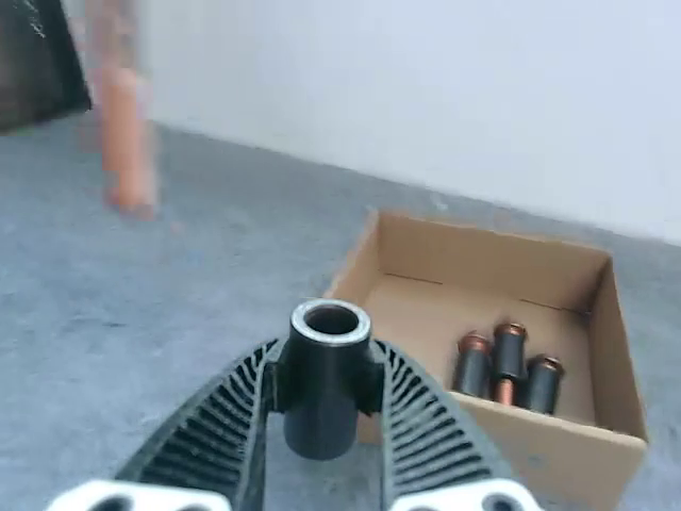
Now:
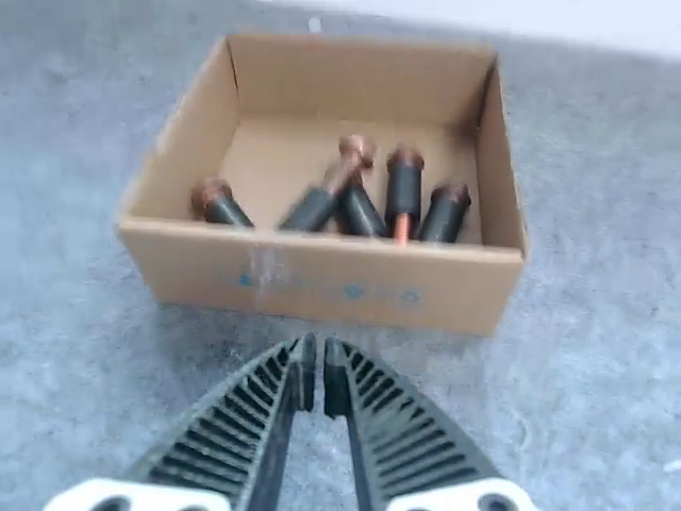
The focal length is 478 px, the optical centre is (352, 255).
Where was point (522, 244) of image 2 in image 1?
[642, 430]
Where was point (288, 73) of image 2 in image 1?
[425, 248]
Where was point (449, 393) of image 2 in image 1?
out of view
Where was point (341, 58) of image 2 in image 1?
[471, 241]
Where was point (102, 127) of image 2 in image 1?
[268, 269]
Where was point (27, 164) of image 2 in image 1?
[209, 291]
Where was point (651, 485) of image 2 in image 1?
out of view
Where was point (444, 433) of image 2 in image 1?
on the gripper
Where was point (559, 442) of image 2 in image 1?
out of view
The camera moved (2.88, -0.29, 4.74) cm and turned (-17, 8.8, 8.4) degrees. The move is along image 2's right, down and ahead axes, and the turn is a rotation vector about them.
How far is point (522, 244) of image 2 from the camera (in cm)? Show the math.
Same point in image 1: (642, 430)
Lens distortion: small
Corrected for the turn = (642, 430) rotated by (17, -8.8, -8.4) degrees = (548, 241)
Parallax in x = 548 - 522 = 26 px
Pixels from centre = 548 - 352 = 196 px
Depth = (focal length * move right - pixels from centre * move ahead) / parallax = (478 * 2.88 - 196 * 4.74) / 26 = (1376.64 - 929.04) / 26 = 447.6 / 26 = 17.2 cm
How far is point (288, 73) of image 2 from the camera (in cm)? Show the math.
Same point in image 1: (425, 248)
Lens distortion: small
Corrected for the turn = (425, 248) rotated by (17, -8.8, -8.4) degrees = (340, 97)
Parallax in x = 340 - 288 = 52 px
Pixels from centre = 340 - 352 = -12 px
Depth = (focal length * move right - pixels from centre * move ahead) / parallax = (478 * 2.88 - (-12) * 4.74) / 52 = (1376.64 - (-56.88)) / 52 = 1433.52 / 52 = 27.6 cm
